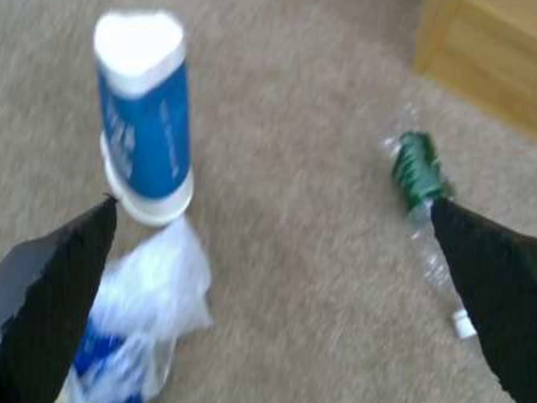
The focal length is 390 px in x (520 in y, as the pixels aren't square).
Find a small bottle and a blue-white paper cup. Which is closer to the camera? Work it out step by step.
Small bottle: at (420, 174), depth ~ 36.7 cm
Blue-white paper cup: at (145, 135), depth ~ 29.4 cm
Depths: 29.4 < 36.7
Closer: blue-white paper cup
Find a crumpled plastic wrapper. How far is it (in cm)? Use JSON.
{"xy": [133, 318], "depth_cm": 25.6}
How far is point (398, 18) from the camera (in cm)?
57.4
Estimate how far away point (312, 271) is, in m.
0.36
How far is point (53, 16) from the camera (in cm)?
43.6
